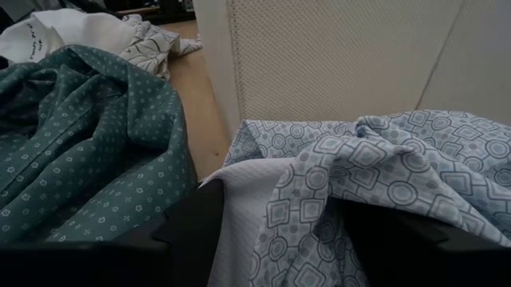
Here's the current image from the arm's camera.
fingertips → the pale blue garment near <299, 215> - 35 mm.
